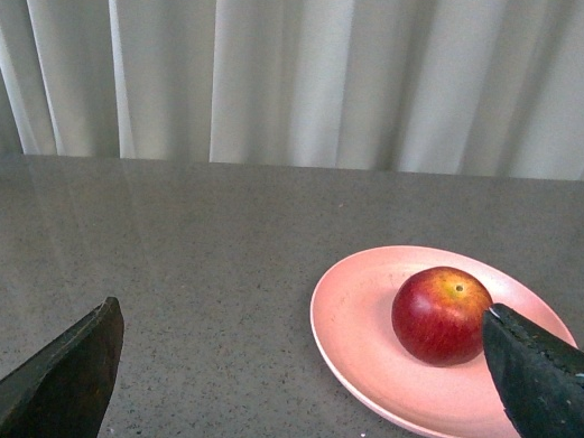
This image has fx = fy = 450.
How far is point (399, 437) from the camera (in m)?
0.33
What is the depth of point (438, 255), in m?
0.49
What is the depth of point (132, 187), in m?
0.68
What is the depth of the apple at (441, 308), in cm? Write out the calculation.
Real span ≈ 7.9 cm
Opposite edges: (428, 361), (451, 268)
Span in pixels = √((451 − 428)² + (361 − 268)²) = 96 px
Distance from the camera = focal length × real span / span in pixels = 450 × 7.9 / 96 = 37.0 cm
